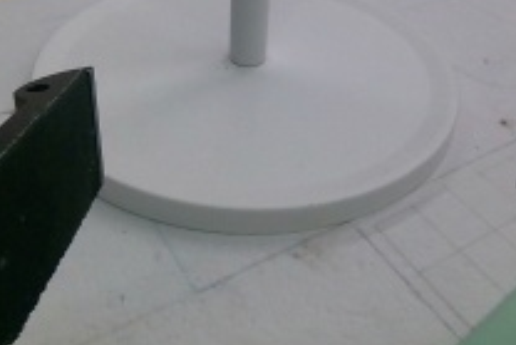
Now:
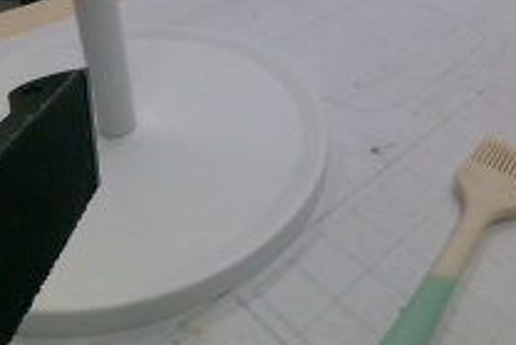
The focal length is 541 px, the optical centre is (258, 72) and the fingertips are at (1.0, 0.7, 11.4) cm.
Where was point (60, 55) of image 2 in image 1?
out of view
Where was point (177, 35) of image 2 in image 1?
out of view
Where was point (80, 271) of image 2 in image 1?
[208, 175]
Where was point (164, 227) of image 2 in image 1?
[290, 151]
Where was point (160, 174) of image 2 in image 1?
[287, 105]
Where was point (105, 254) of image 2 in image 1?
[232, 164]
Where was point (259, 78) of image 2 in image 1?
[387, 37]
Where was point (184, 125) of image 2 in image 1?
[312, 67]
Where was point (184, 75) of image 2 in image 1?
[312, 24]
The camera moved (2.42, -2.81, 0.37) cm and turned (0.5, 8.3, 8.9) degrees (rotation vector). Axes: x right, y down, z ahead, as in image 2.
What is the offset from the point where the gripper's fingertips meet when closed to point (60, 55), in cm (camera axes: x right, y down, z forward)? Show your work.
Same point in image 1: out of view, so can't triangulate
Depth by eye ≈ 33.3 cm
Right of the camera = (x - centre x) · depth / focal length = (60 - 258) · 33.3 / 541 = -12.2 cm
Down from the camera = (y - centre y) · depth / focal length = (55 - 72) · 33.3 / 541 = -1.0 cm
From the fingertips = (right, down, depth) - fingertips = (-12.2, -1.0, 33.3) - (1.0, 0.7, 11.4) = (-13.2, -1.7, 21.9) cm
Would the fingertips close on that exact spot? no
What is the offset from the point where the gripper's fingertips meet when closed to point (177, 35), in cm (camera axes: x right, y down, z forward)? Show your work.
Same point in image 1: out of view, so can't triangulate
Depth by eye ≈ 35.3 cm
Right of the camera = (x - centre x) · depth / focal length = (177 - 258) · 35.3 / 541 = -5.3 cm
Down from the camera = (y - centre y) · depth / focal length = (35 - 72) · 35.3 / 541 = -2.4 cm
From the fingertips = (right, down, depth) - fingertips = (-5.3, -2.4, 35.3) - (1.0, 0.7, 11.4) = (-6.3, -3.1, 23.9) cm
Would the fingertips close on that exact spot? no
